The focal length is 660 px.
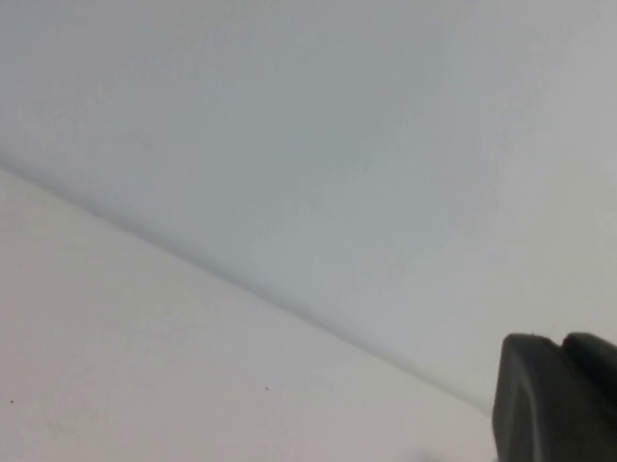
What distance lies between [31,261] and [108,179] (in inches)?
6.56

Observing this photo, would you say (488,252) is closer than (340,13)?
No

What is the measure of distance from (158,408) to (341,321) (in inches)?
14.79

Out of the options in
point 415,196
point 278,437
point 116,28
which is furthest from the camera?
point 415,196

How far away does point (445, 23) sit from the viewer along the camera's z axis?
68.8 cm

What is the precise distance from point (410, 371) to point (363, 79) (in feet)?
1.210

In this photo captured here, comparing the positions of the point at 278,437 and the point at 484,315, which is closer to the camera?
the point at 278,437

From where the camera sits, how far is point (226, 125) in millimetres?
720

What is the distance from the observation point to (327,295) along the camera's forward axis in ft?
2.665

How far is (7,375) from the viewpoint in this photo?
42.8 cm

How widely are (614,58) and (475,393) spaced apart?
432mm

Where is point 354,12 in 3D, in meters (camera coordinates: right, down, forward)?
(0.047, -0.224, 0.679)

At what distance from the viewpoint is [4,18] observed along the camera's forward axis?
26.11 inches

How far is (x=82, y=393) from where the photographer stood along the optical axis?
1.466 ft

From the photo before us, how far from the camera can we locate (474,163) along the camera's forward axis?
2.474ft

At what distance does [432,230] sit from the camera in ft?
2.582

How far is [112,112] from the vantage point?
70.7 cm

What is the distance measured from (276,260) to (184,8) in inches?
11.82

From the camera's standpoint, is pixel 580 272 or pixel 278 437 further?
pixel 580 272

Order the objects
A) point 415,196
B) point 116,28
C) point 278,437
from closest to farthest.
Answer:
point 278,437, point 116,28, point 415,196

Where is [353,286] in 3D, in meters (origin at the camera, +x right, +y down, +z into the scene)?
(0.056, 0.069, 0.811)

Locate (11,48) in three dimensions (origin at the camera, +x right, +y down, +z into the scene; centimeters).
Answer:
(-30.0, -18.5, 67.5)

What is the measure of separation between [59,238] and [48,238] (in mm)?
14
